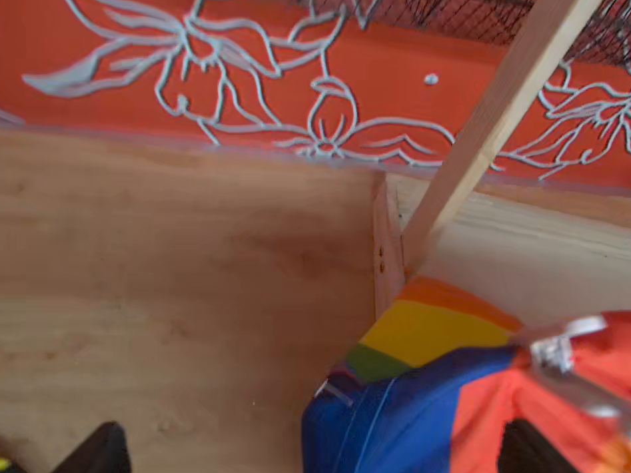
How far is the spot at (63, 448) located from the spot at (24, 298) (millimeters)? About 141 mm.
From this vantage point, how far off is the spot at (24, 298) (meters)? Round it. About 0.43 m.
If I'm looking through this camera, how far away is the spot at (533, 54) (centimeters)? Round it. About 31 cm.
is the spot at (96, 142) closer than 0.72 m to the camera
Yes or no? Yes.
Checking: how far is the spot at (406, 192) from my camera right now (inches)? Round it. About 23 in.
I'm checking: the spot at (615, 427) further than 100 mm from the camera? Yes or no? Yes.
